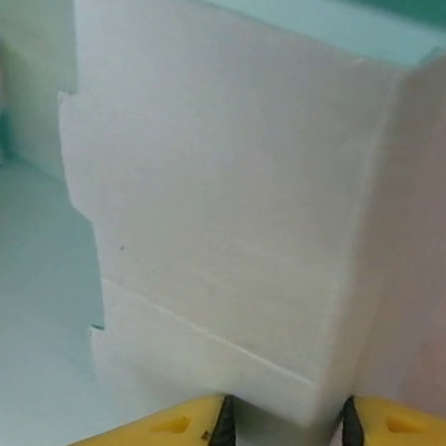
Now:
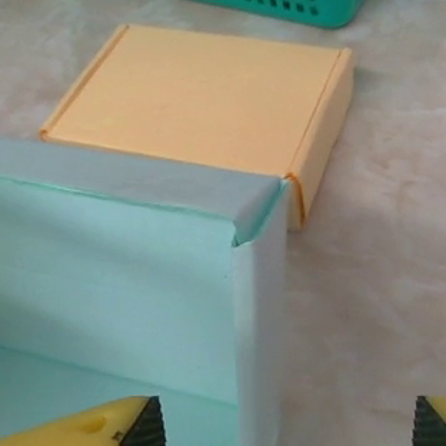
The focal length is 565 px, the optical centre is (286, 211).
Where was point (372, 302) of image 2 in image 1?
out of view
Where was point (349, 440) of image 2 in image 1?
[439, 387]
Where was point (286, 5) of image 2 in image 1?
out of view
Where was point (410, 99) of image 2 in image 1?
out of view
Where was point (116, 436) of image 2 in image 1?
on the gripper
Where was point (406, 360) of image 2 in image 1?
out of view
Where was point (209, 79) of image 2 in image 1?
out of view
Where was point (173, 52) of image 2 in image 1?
out of view
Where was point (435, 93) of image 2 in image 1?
out of view
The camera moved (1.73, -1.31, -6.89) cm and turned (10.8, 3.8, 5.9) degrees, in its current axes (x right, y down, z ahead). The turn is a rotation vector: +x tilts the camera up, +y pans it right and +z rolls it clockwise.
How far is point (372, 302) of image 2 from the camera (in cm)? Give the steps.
In image 1: out of view, so can't triangulate
Depth ≈ 27.4 cm
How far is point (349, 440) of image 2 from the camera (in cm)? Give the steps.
In image 1: (439, 387)
Lens distortion: small
With the camera's turn undone = (439, 387) rotated by (-10.8, -3.8, -5.9) degrees = (434, 492)
Parallax in x = 434 - 349 = 85 px
Pixels from centre = 434 - 286 = 148 px
Depth = (focal length · move right - pixels from centre · move ahead) / parallax = (565 · 1.73 - 148 · (-6.89)) / 85 = (977.45 - (-1019.72)) / 85 = 1997.17 / 85 = 23.5 cm
